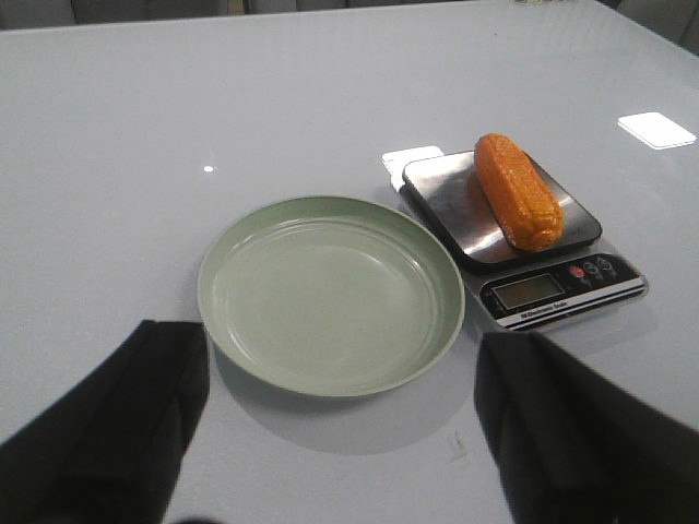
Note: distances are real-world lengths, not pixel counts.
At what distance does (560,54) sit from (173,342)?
0.845m

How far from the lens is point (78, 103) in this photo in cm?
60.6

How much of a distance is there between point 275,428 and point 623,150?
1.674 feet

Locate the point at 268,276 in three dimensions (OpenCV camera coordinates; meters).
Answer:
(-0.065, 0.031, 0.423)

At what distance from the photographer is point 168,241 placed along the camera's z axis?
455mm

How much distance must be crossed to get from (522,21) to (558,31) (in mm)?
60

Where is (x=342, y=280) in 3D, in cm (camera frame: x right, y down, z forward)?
(-0.6, 3.4, 42.9)

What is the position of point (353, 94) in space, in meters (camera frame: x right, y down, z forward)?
(0.004, -0.179, 0.671)

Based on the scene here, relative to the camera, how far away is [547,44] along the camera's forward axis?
0.831 m

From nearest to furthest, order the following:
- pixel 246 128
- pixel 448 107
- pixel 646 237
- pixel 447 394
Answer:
1. pixel 447 394
2. pixel 646 237
3. pixel 246 128
4. pixel 448 107

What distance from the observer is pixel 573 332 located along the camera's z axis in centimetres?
41.7

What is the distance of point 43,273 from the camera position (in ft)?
1.381

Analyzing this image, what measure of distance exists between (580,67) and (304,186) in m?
0.496

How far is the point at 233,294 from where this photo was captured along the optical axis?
0.403 meters

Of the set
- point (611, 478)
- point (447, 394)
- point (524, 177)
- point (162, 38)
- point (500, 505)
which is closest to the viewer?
point (611, 478)

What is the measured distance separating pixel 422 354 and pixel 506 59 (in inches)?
21.84

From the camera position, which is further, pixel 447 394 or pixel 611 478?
pixel 447 394

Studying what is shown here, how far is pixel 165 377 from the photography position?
0.295 feet

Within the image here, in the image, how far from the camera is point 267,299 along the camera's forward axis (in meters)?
0.406

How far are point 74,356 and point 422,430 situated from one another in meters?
0.240

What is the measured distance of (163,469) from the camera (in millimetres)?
84

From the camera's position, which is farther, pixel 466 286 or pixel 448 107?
pixel 448 107

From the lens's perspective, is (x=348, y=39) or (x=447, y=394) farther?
(x=348, y=39)
